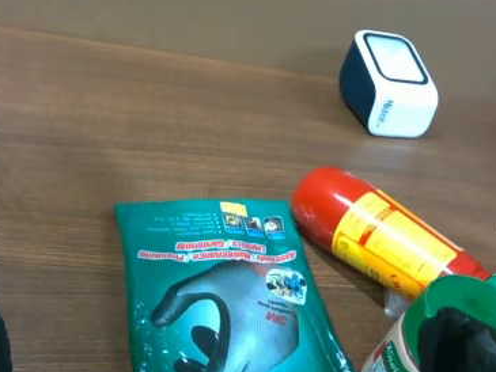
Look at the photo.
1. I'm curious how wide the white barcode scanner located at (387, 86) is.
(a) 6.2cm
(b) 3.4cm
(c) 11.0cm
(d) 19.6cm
c
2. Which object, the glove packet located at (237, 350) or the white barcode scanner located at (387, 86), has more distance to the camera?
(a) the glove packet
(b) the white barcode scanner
b
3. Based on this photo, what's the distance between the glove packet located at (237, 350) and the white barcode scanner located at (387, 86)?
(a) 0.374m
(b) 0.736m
a
